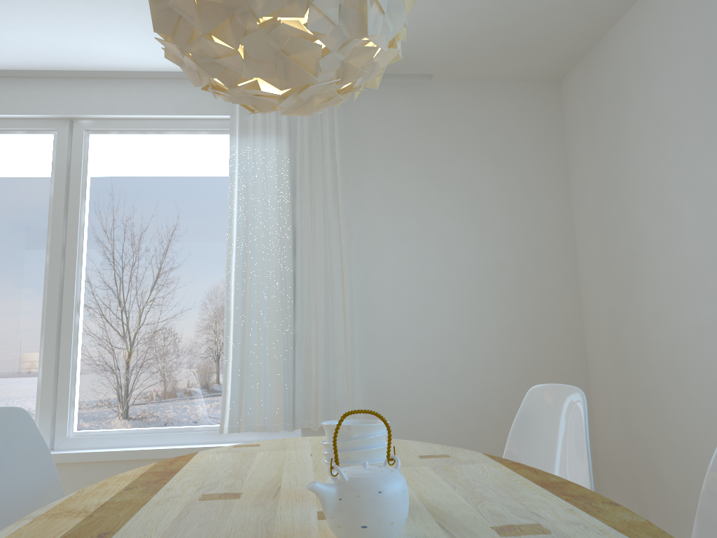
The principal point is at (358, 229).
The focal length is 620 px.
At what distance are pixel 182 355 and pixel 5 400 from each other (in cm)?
98

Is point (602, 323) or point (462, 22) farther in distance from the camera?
point (602, 323)

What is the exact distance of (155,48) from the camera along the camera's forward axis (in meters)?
3.42

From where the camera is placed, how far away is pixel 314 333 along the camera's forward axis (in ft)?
11.5

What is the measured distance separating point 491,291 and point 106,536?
290 centimetres

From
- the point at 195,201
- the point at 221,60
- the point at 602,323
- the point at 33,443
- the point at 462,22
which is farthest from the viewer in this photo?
the point at 195,201

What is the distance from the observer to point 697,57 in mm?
2642

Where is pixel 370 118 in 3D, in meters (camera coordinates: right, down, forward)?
(0.08, -0.70, 3.86)

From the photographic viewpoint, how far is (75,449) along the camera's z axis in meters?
3.41

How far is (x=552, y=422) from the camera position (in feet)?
7.07

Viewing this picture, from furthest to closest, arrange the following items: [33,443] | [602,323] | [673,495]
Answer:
1. [602,323]
2. [673,495]
3. [33,443]

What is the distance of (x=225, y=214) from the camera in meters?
3.76

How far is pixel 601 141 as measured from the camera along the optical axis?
3.49m

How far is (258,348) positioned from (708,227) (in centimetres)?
228

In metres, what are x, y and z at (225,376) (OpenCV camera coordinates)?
(-0.74, 0.82, 3.45)

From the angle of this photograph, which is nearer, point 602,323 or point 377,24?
point 377,24

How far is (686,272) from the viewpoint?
2.73 m

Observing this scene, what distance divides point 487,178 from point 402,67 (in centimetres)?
86

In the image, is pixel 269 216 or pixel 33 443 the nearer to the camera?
pixel 33 443

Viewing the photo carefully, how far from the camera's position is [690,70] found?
2.69 metres

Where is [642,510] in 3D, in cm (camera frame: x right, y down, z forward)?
(143, 141, 312)

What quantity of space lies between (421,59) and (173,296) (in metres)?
2.02

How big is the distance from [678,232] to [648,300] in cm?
42
